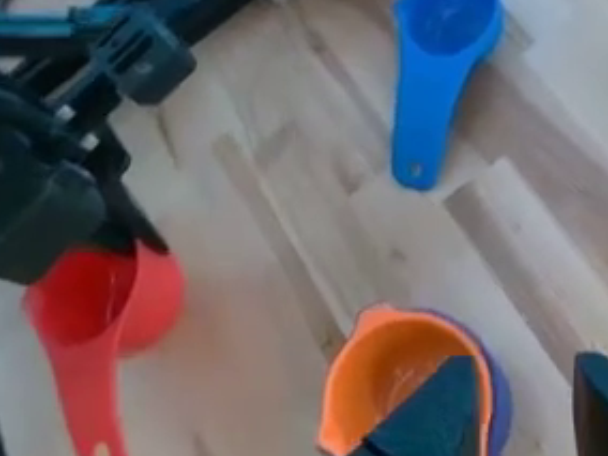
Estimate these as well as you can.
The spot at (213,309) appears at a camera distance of 44.5 cm.
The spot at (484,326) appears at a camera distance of 35.6 cm.
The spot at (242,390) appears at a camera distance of 41.5 cm.
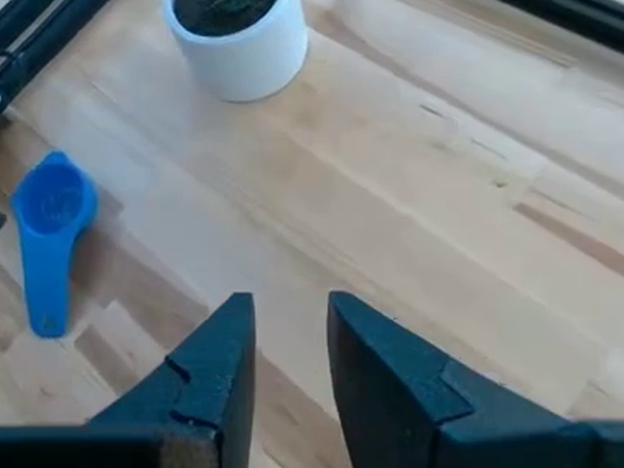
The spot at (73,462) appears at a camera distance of 3.3 cm.
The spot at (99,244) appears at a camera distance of 40.0 cm.
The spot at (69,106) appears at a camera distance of 44.9 cm.
